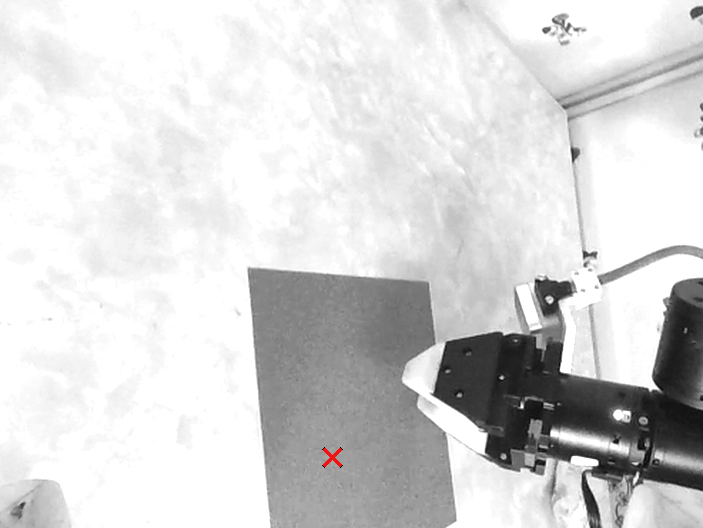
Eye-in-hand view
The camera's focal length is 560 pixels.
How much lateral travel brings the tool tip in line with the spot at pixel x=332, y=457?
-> 0.008 metres to the left.
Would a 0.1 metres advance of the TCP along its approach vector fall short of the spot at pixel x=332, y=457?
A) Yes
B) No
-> A
